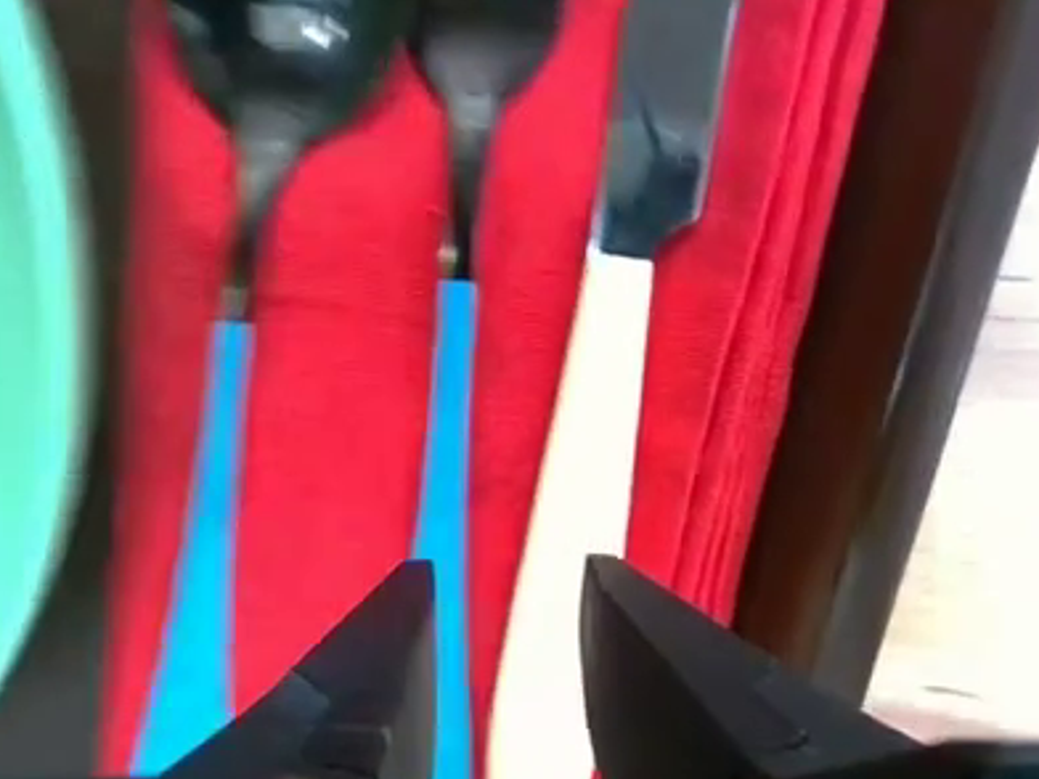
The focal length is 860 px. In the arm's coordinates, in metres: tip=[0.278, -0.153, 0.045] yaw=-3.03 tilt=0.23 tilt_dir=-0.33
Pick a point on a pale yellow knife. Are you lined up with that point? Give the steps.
Pale yellow knife: at (579, 496)
Spot straight below the gripper: (528, 491)
Offset right in the image ≈ 0.008 m
Offset up in the image ≈ 0.000 m
Image right, in the arm's axes = (cos(yaw), sin(yaw)) = (cos(-3.03), sin(-3.03)) = (-0.994, -0.111)
Image up, in the arm's axes = (-sin(yaw), cos(yaw)) = (0.111, -0.994)
Move = offset right · image right + offset up · image up = 0.008 · (-0.994, -0.111) + 0.000 · (0.111, -0.994) = (-0.008, -0.001) m
Goal = tip + move = (0.278, -0.153) + (-0.008, -0.001) = (0.270, -0.154) m
Length of the move = √((-0.008)² + (-0.001)²) = 0.008 m
Lined up (within 0.02 m)? 0.008 < 0.02, so yes
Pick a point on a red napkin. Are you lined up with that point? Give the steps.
Red napkin: at (340, 364)
Spot straight below the gripper: (528, 491)
Offset right in the image ≈ -0.035 m
Offset up in the image ≈ 0.021 m
Image right, in the arm's axes = (cos(yaw), sin(yaw)) = (cos(-3.03), sin(-3.03)) = (-0.994, -0.111)
Image up, in the arm's axes = (-sin(yaw), cos(yaw)) = (0.111, -0.994)
Move = offset right · image right + offset up · image up = -0.035 · (-0.994, -0.111) + 0.021 · (0.111, -0.994) = (0.037, -0.017) m
Goal = tip + move = (0.278, -0.153) + (0.037, -0.017) = (0.315, -0.170) m
Length of the move = √(0.037² + (-0.017)²) = 0.041 m
Lined up (within 0.02 m)? 0.041 ≥ 0.02, so no
